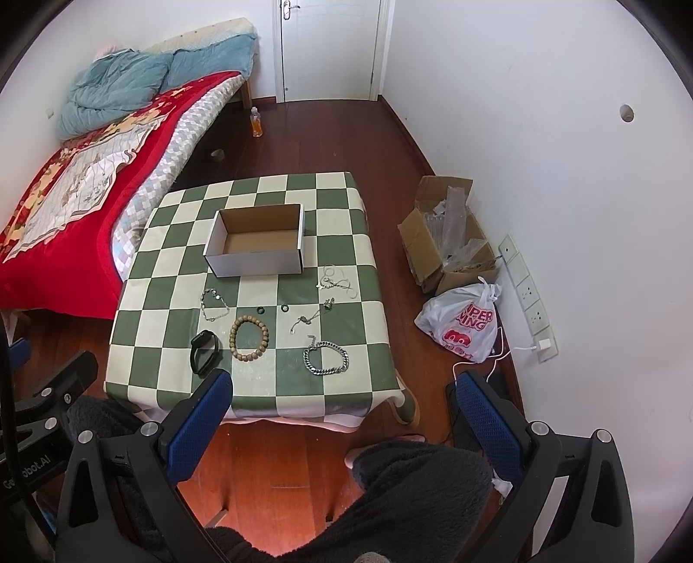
- Say the depth of pixel (545, 218). [cm] Return JSON.
- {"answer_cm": 61.0}
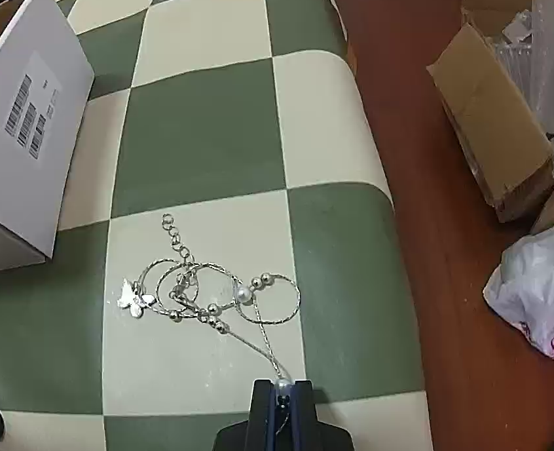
- Say the depth of pixel (403, 215). [cm] Return JSON.
- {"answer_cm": 63.8}
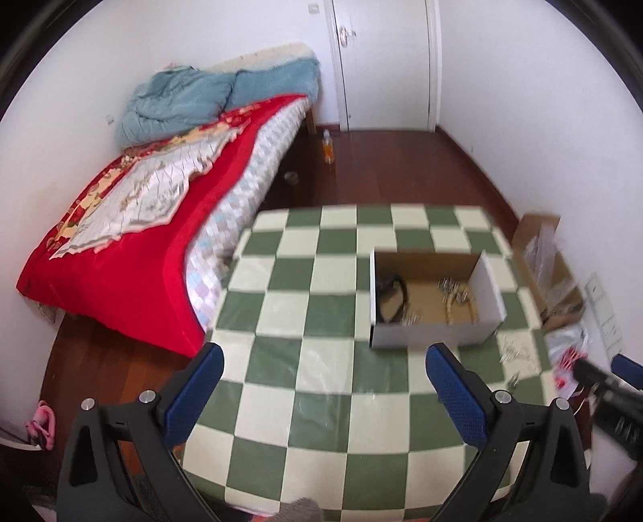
- Say the depth of pixel (193, 231). [cm] Return JSON.
- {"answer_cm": 48.1}
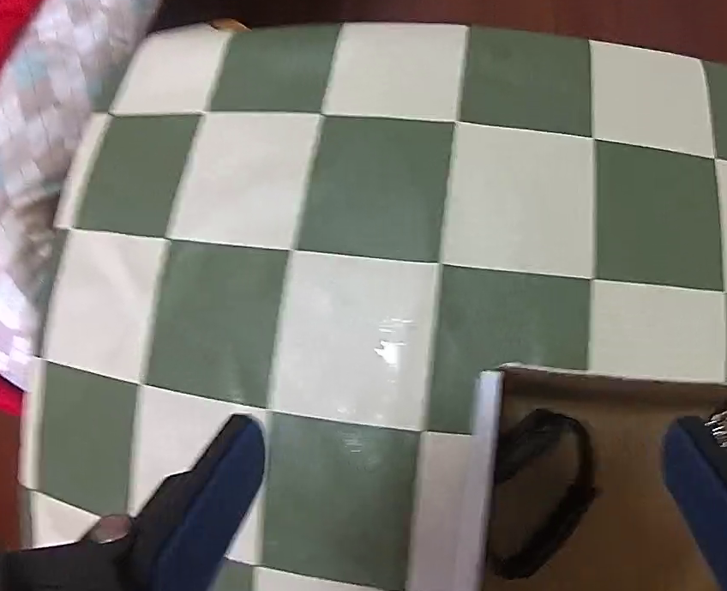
- Say the depth of pixel (352, 508). [cm] Return JSON.
- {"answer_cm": 23.6}
